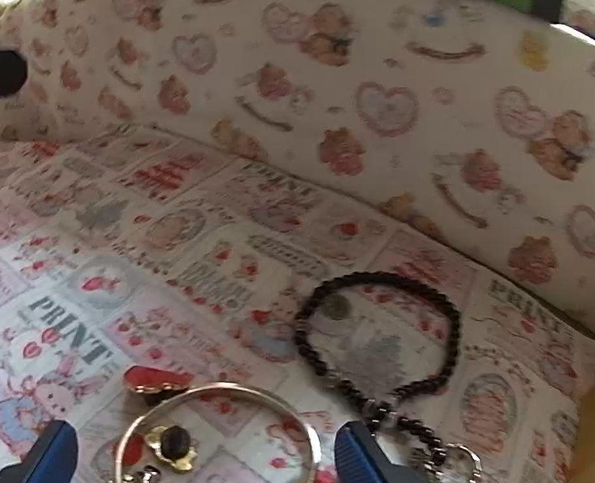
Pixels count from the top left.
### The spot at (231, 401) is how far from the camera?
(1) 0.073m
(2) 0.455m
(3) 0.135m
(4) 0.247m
3

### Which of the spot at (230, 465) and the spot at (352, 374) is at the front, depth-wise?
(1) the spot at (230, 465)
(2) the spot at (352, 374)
1

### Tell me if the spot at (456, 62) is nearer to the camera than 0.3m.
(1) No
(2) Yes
2

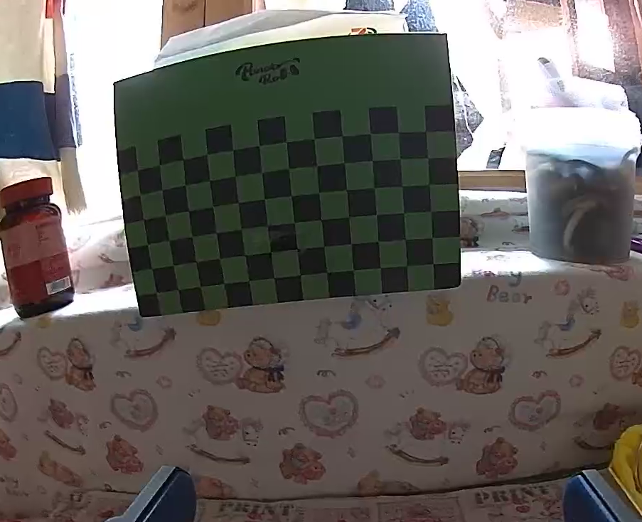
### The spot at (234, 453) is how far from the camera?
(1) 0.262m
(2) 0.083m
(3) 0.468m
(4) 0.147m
1

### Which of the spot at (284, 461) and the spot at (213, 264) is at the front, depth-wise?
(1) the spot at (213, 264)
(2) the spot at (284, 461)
1

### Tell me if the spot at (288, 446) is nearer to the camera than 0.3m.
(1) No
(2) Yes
2

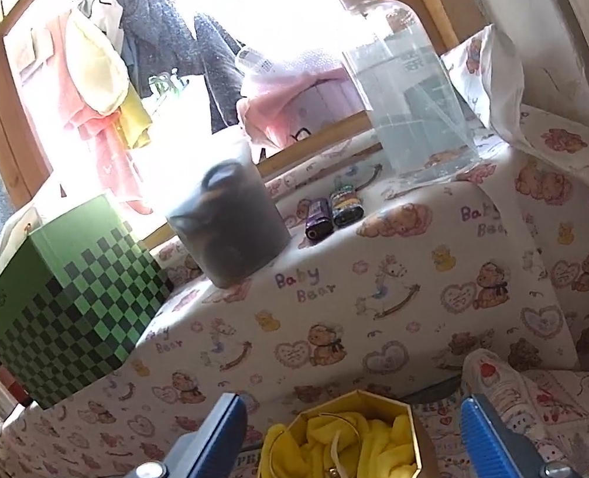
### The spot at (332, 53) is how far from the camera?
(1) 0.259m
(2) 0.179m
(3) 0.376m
3

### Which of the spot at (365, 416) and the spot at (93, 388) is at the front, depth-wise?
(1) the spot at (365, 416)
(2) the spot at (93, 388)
1

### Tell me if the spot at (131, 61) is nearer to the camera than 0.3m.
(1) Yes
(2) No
2

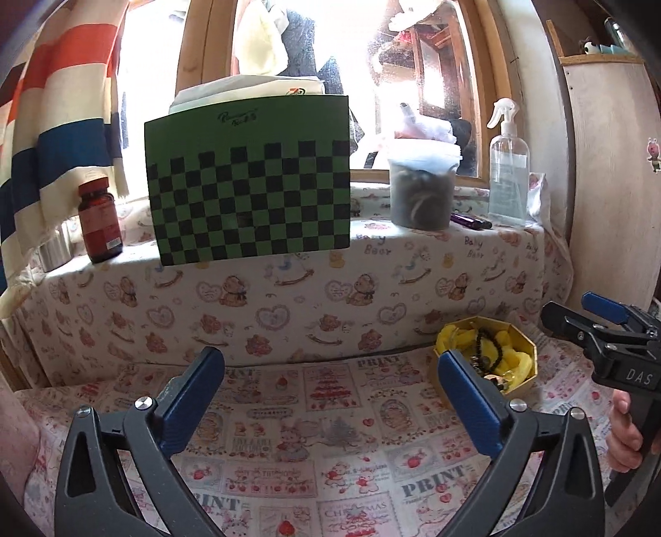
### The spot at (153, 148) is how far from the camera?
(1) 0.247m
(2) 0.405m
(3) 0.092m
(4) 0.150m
4

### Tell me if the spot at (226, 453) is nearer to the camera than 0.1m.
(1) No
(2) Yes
1

